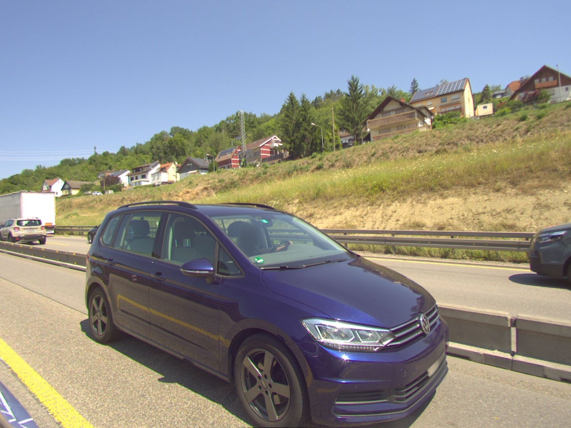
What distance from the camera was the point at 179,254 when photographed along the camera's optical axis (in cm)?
568

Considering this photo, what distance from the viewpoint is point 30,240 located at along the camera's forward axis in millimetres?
20075

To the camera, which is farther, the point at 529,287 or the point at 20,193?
the point at 20,193

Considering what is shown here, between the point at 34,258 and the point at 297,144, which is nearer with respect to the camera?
the point at 34,258

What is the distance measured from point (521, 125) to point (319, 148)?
121ft

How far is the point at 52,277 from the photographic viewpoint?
930 centimetres

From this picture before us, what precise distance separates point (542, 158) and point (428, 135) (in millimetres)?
23119

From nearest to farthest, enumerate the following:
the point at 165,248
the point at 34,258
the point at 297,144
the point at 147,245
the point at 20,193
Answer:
the point at 147,245 → the point at 165,248 → the point at 34,258 → the point at 20,193 → the point at 297,144

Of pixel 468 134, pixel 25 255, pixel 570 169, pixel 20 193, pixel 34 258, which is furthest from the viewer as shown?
pixel 468 134

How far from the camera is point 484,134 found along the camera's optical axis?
3357 cm

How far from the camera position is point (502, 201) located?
612 inches

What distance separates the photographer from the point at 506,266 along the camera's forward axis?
32.1ft

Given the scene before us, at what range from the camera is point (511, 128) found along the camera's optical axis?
32190 millimetres

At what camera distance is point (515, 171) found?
55.4 ft

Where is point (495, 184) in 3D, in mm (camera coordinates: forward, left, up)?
(16707, -9746, 1309)

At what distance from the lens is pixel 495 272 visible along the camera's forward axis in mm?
8902

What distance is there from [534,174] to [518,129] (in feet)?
62.5

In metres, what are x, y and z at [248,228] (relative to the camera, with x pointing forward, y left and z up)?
(4.63, 0.48, -0.18)

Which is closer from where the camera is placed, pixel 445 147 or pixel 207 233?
pixel 207 233

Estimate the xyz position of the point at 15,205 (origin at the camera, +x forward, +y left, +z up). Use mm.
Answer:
(30914, 23757, 730)

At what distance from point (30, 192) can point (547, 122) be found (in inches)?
1730

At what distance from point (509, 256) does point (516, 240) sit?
752 millimetres

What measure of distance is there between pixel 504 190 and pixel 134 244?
54.2 feet
